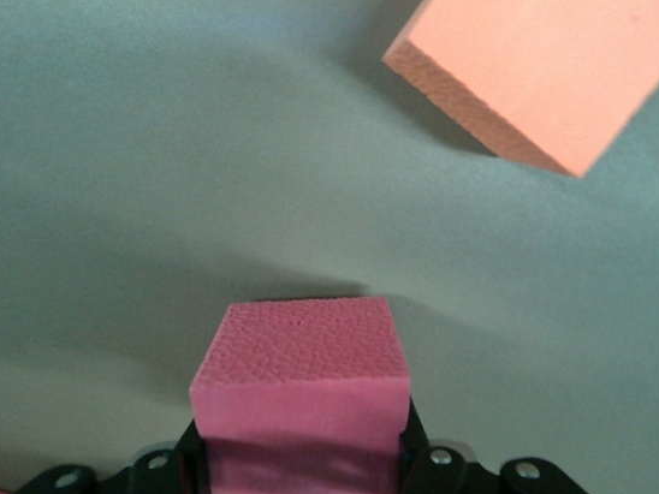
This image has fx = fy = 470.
Given 7 in, is the orange block at (562, 53) nearer the camera than that?

yep

What depth does the camera see the surface at (85, 221) at? (Unit: inches) Leave out the unit.

7.4

Checking: how far is the surface at (29, 460) from my camera right now? (Unit: inches) Leave out the unit.

8.6

Which has the lower depth value, the surface at (58, 155) or the surface at (125, 474)?

surface at (125, 474)

What's the camera's distance to the surface at (257, 261)? (Unit: inches) Leave out the unit.

7.6

In three-dimensional space, how far apart are the surface at (29, 460) and the orange block at (562, 53)? (Unit: inches) Leave out the unit.

10.6

